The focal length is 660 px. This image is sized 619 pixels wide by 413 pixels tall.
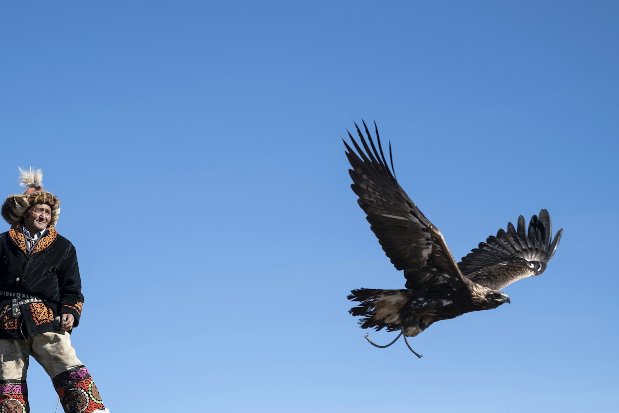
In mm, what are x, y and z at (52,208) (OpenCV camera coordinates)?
(-1992, 19, 5071)

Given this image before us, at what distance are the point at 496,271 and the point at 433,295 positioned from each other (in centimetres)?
286

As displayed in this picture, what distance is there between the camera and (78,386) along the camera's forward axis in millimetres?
4623

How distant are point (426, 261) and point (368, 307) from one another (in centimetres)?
74

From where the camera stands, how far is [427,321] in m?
6.60

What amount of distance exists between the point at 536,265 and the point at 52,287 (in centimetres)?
688

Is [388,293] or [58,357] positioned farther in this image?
[388,293]

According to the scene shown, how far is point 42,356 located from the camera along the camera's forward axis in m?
4.71

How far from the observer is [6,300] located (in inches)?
185

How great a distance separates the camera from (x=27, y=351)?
475 cm

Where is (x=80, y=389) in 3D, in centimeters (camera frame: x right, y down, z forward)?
(-162, 129, 462)

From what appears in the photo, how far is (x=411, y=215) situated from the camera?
641cm

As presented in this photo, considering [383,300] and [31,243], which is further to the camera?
[383,300]

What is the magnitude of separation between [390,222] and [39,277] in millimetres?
3323

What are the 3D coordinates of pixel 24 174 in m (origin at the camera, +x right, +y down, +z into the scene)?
(-2.21, -0.25, 5.07)

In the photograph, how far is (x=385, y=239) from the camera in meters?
6.62

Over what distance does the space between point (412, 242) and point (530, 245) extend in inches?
164

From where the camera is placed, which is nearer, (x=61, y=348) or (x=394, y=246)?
(x=61, y=348)

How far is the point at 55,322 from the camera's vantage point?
469cm

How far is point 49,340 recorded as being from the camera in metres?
4.67

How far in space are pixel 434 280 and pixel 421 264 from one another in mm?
210
